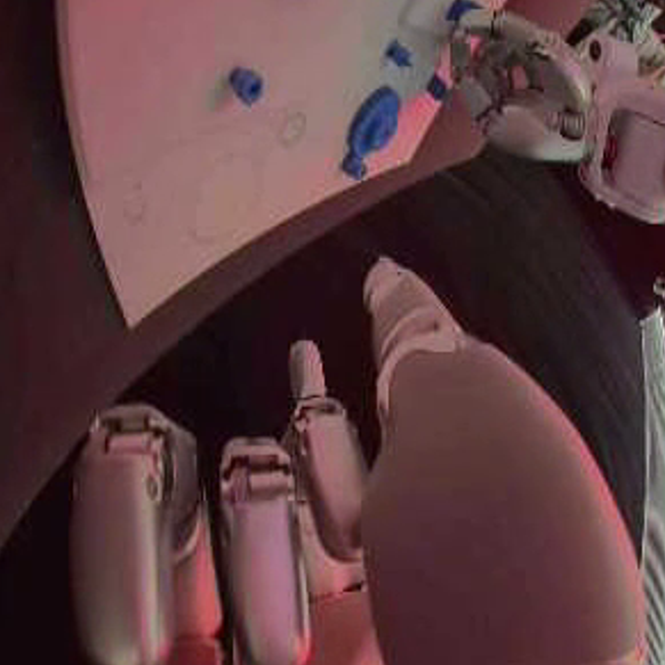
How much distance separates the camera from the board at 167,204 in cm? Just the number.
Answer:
17.3
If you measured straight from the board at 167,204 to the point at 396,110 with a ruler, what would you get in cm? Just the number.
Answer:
21.1
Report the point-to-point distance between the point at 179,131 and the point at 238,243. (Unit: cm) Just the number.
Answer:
12.2
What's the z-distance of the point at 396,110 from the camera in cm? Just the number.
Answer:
27.0
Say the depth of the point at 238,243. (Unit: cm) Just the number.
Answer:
26.3
